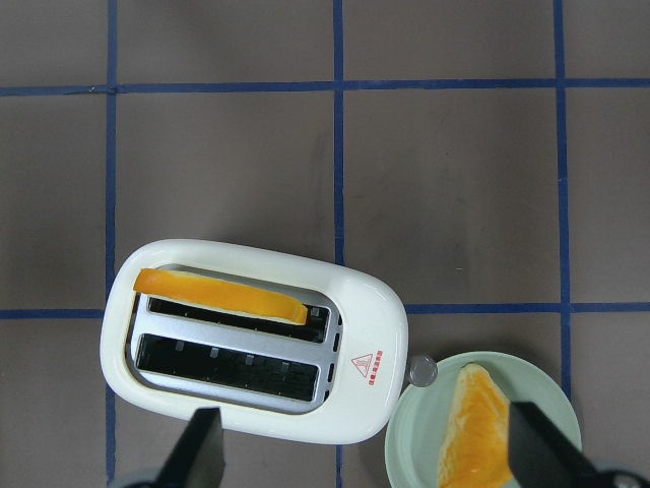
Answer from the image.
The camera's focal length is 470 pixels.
Prompt: depth of the small grey lever knob
(Unit: centimetres)
Response: About 35.3 centimetres.

